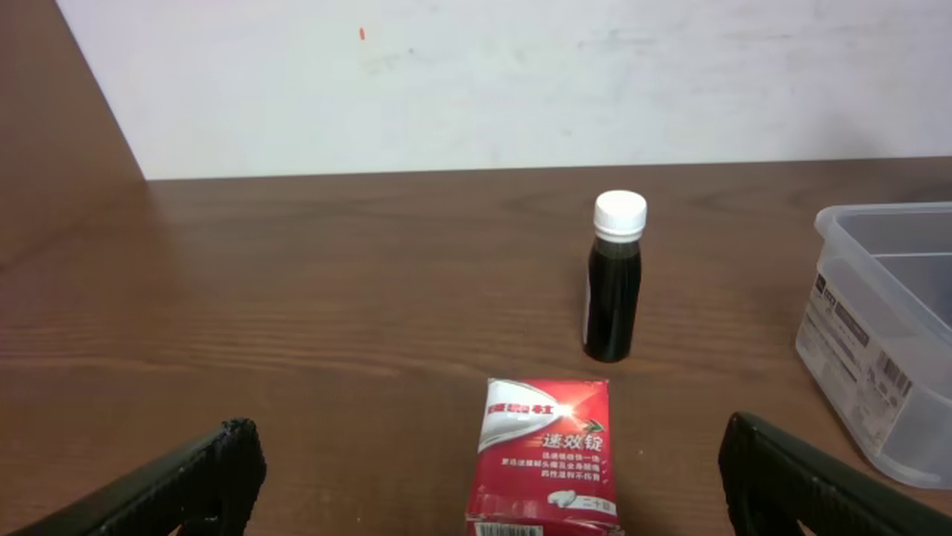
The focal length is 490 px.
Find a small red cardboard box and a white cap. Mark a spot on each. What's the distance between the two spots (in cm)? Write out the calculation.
Small red cardboard box: pixel (543, 453), depth ≈ 20.9 cm
White cap: pixel (621, 216), depth ≈ 27.3 cm
Gap across the image ≈ 12.1 cm
Depth gap = 27.3 - 20.9 = 6.4 cm
Distance = √(gap across the image² + depth gap²) = √(12.1² + 6.4²) = 13.7 cm
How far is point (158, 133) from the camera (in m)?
0.61
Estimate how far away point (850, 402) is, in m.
0.26
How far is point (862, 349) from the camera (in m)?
0.24
